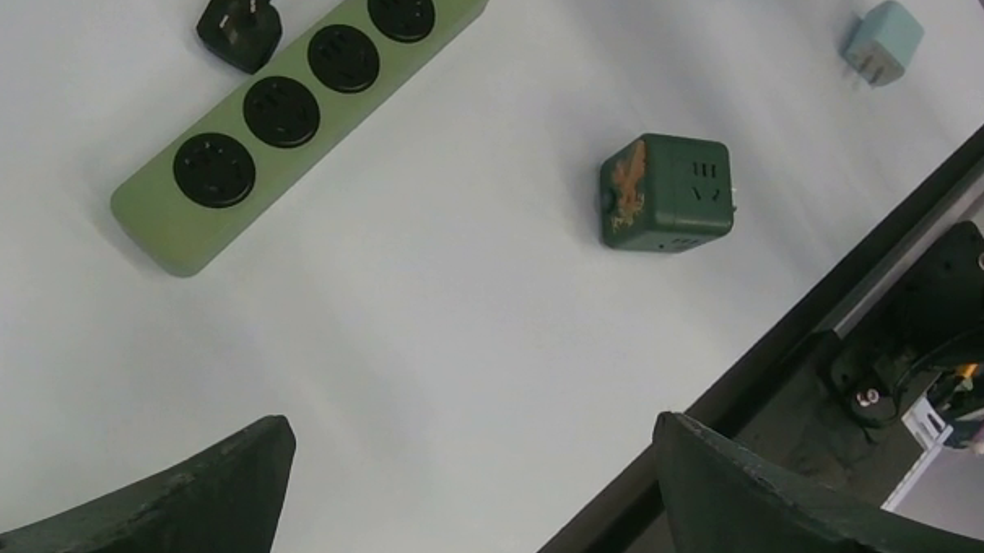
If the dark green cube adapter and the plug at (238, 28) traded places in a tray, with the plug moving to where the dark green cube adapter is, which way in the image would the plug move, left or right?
right
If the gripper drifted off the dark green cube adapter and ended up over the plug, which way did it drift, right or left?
left
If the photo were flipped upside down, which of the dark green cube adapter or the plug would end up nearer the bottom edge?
the plug
